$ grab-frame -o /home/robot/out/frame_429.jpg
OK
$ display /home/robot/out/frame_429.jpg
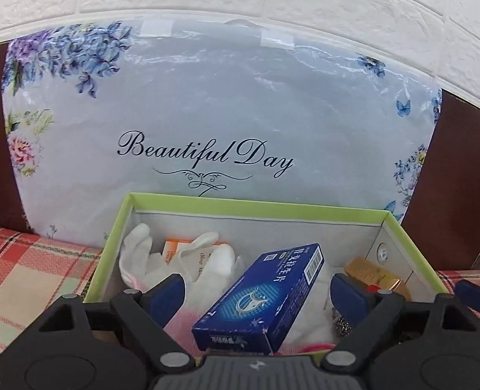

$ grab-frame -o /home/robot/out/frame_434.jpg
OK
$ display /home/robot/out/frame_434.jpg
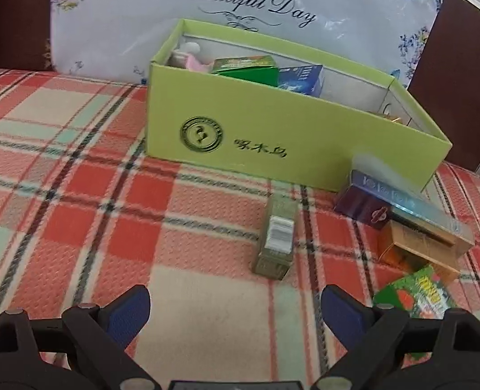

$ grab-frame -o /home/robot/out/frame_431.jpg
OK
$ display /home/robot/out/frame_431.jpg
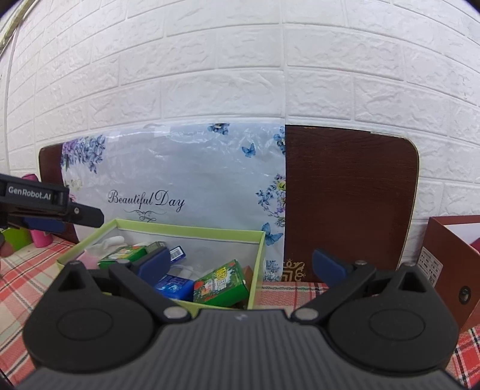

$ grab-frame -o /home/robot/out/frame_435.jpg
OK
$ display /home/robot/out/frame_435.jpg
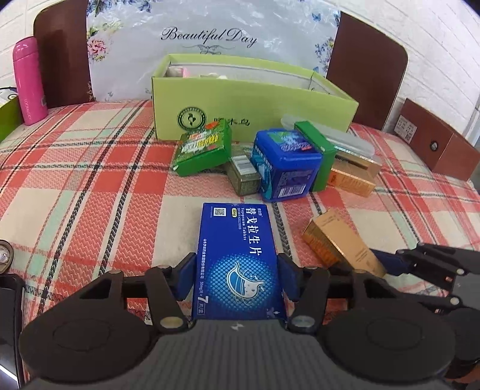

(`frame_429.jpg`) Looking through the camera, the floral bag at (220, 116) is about 0.248 metres away.
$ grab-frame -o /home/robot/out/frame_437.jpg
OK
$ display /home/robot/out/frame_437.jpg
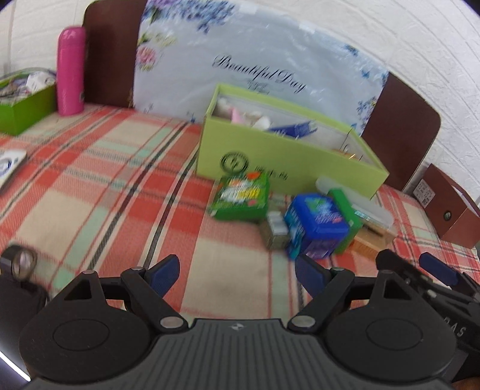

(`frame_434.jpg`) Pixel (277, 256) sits 0.210 metres from the camera.
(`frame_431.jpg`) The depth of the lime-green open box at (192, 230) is 0.338 metres.
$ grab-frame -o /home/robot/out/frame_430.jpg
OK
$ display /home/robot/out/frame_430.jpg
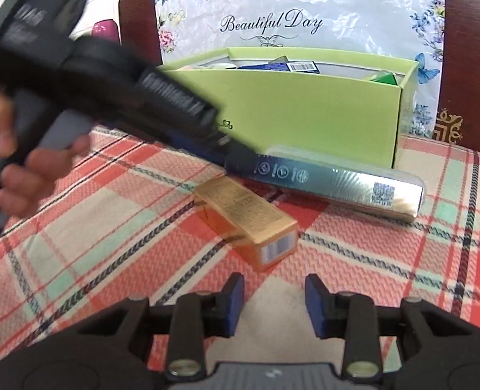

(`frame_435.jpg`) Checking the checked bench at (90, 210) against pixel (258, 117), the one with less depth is the checked bench at (90, 210).
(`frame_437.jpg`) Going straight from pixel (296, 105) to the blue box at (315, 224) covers 0.260 metres.
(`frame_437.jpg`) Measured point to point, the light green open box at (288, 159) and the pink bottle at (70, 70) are 0.445 metres apart.
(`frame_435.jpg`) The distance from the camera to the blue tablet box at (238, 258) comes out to 0.142 metres.
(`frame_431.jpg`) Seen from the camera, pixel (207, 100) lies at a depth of 0.319 metres.
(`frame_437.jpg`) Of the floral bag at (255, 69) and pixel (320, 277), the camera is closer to pixel (320, 277).
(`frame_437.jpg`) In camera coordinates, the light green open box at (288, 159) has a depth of 0.276 metres.
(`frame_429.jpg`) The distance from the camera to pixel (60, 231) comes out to 0.311 metres.
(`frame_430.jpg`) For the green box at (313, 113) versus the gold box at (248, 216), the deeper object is the green box.
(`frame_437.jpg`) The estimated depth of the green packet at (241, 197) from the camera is 0.245 metres.
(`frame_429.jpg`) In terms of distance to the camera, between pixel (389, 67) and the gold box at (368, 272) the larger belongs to the gold box at (368, 272).
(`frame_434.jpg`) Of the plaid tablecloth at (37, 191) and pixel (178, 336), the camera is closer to pixel (178, 336).
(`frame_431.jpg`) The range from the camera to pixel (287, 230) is 0.325 metres.
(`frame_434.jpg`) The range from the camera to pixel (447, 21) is 0.335 metres.
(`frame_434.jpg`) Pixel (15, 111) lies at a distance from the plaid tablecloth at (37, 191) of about 0.139 metres.
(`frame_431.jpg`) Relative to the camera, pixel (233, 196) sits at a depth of 0.325 metres.
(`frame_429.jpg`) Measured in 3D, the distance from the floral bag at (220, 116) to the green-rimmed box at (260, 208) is 0.095 metres.
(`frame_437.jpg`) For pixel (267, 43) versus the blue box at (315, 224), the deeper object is pixel (267, 43).
